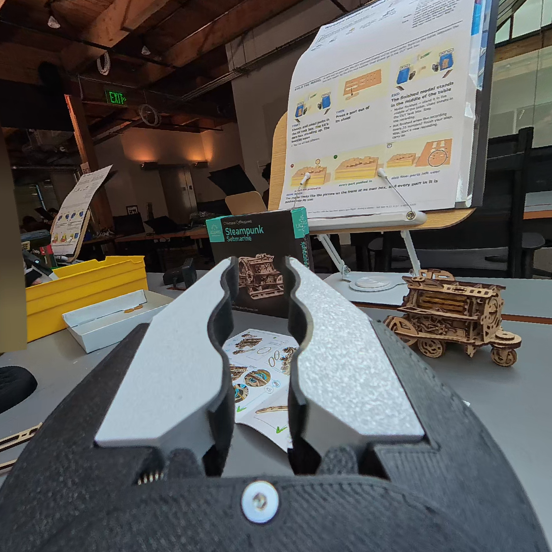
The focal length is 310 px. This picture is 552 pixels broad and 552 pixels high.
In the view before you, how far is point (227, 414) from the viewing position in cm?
7.4

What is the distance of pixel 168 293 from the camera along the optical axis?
78.1 centimetres

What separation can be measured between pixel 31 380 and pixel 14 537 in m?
0.460

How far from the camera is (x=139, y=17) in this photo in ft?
12.177

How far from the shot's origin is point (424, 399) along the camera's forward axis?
0.071 m

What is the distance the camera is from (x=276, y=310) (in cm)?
51.1

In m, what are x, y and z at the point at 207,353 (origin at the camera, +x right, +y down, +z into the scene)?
(-0.018, 0.021, 0.082)

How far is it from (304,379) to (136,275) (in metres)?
0.734

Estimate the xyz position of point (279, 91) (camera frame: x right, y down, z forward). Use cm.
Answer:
(3.7, -286.0, 497.3)

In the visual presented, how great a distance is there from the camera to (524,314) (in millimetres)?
408

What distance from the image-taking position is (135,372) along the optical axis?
7.6 cm

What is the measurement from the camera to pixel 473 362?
12.67 inches

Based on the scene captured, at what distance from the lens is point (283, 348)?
38.6 cm

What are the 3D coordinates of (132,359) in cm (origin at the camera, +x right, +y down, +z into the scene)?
(-3.8, 2.2, 8.0)
